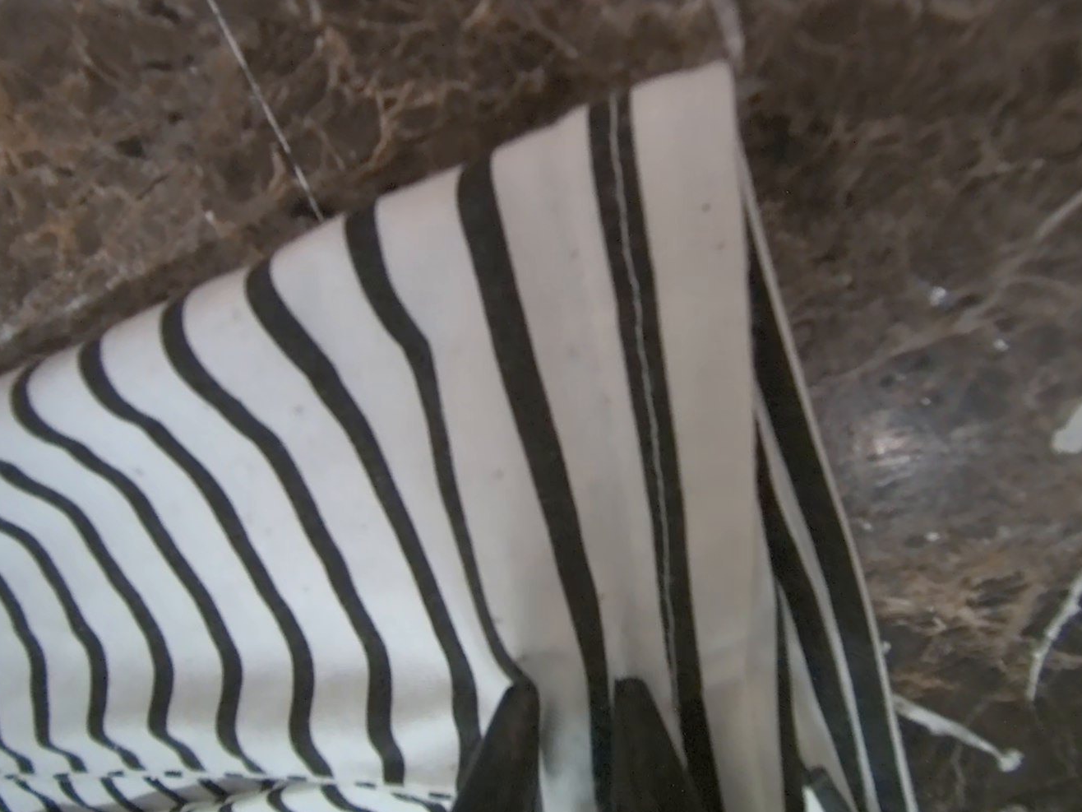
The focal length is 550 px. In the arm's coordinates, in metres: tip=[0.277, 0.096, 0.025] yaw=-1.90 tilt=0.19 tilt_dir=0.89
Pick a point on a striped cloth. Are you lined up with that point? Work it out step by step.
Striped cloth: pixel (178, 591)
Spot straight below the gripper: (577, 714)
Gap right in the picture ≈ -0.081 m
Gap up in the picture ≈ 0.008 m
Picture right, in the arm's axes = (cos(yaw), sin(yaw)) = (cos(-1.90), sin(-1.90)) = (-0.323, -0.946)
Picture up, in the arm's axes = (-sin(yaw), cos(yaw)) = (0.946, -0.323)
Move = gap right * picture right + gap up * picture up = -0.081 * (-0.323, -0.946) + 0.008 * (0.946, -0.323) = (0.034, 0.074) m
Target = tip + move = (0.277, 0.096) + (0.034, 0.074) = (0.311, 0.170) m
Distance to move = sqrt(0.034^2 + 0.074^2) = 0.081 m
Lined up (within 0.02 m)? 0.081 >= 0.02, so no
